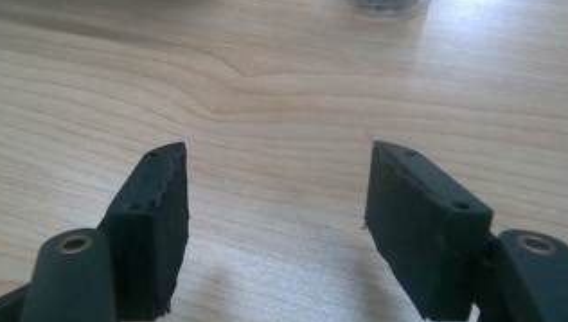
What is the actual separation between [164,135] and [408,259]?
0.108 meters

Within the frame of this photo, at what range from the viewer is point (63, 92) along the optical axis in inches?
6.85

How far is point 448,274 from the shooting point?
74 mm

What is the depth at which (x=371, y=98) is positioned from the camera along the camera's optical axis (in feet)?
0.538

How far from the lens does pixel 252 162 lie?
145mm

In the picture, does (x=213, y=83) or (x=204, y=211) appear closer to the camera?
(x=204, y=211)

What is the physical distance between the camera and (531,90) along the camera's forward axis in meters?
0.163

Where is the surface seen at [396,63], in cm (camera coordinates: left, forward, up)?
(-4.9, 17.6, 4.3)

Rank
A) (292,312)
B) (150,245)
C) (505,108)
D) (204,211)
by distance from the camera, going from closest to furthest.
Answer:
1. (150,245)
2. (292,312)
3. (204,211)
4. (505,108)

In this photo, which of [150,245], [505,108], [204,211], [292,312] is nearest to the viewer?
[150,245]

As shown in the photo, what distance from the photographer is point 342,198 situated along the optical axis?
0.444 ft

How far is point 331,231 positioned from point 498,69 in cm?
10.5

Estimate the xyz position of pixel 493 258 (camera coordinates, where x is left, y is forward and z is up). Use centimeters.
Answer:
(-3.5, 7.0, -1.6)

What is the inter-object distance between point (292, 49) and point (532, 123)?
10.1 centimetres

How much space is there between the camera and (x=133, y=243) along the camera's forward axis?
0.220ft

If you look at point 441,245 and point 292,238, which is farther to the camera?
point 292,238

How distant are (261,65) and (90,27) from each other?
0.344 ft

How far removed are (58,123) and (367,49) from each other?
0.143m

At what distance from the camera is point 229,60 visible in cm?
18.2

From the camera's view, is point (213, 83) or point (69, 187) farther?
point (213, 83)

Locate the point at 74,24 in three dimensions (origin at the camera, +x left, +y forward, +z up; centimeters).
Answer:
(11.9, 20.9, 7.8)

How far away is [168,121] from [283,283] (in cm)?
8.3

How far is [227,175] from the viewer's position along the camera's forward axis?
142 mm
